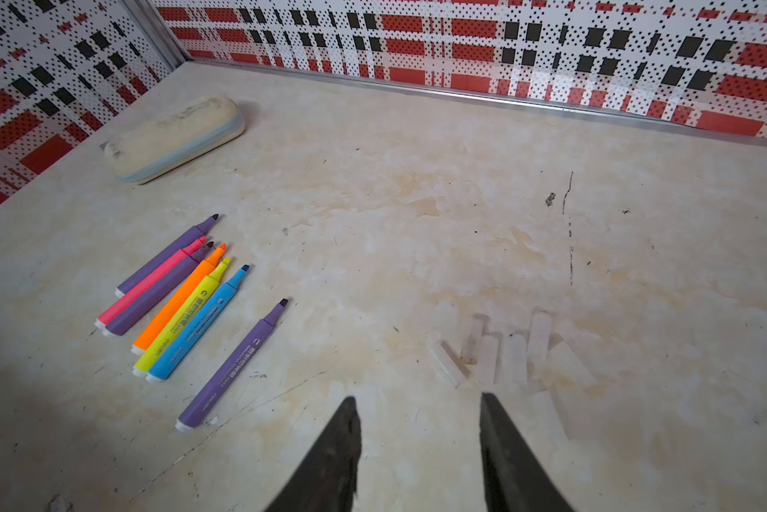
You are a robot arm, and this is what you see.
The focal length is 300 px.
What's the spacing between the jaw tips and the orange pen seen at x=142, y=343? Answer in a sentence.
Distance from the claw tips to the orange pen seen at x=142, y=343 is estimated at 33.2 cm.
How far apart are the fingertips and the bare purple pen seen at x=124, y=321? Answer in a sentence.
The gap from the gripper tips to the bare purple pen seen at x=124, y=321 is around 36.8 cm.
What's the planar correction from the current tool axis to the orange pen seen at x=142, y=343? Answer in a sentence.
In the gripper's frame, pointing the fingers straight at the orange pen seen at x=142, y=343 calls for a shift of 26.8 cm to the left and 12.1 cm down.
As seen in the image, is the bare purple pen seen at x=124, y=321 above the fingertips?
Yes.
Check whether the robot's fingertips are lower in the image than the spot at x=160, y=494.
No.
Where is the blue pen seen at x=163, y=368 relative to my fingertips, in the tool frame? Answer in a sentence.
In the end effector's own frame, reaching the blue pen seen at x=163, y=368 takes a move of 23.7 cm to the left, 13.0 cm down and 13.6 cm forward.
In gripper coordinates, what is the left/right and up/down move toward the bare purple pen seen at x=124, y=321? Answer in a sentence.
To line the gripper up with the bare purple pen seen at x=124, y=321 in its own frame, it should move 30.2 cm to the left and 11.4 cm down.
